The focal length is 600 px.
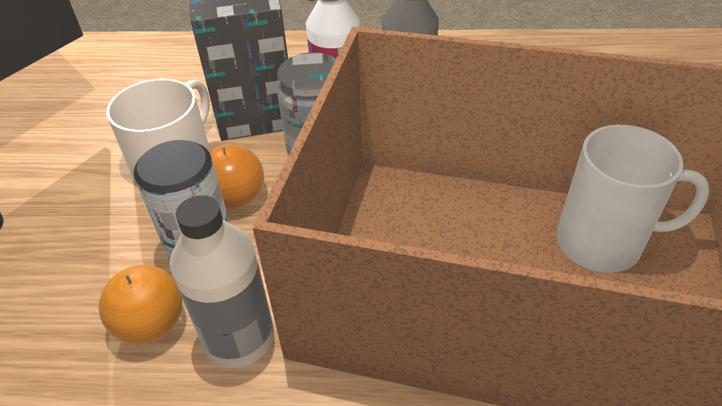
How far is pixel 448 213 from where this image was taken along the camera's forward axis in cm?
62.7

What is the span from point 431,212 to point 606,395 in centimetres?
25.5

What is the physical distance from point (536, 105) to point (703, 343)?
0.276m

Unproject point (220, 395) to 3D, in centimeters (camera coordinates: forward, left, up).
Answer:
(49.8, 11.6, -15.9)

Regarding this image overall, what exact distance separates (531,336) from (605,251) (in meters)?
0.184

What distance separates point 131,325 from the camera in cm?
49.3

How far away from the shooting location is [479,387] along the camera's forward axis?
472 mm

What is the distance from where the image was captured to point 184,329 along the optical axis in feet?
1.782

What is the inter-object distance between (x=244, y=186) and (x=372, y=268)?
0.825 ft

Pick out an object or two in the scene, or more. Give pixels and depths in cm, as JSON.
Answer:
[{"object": "mug", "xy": [156, 112], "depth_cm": 68.8}, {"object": "box", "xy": [241, 62], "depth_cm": 65.4}, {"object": "bottle", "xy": [221, 284], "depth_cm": 43.4}]

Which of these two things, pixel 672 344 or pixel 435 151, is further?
pixel 435 151

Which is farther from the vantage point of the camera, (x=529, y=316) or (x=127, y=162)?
(x=127, y=162)

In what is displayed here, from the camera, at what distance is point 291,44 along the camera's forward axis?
0.869 meters

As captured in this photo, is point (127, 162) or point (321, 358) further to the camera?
point (127, 162)

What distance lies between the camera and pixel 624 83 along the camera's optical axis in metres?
0.535

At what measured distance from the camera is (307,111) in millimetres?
625

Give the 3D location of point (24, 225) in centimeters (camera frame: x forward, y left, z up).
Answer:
(63.8, 35.5, -2.3)

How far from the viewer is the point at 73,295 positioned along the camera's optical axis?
0.573 meters
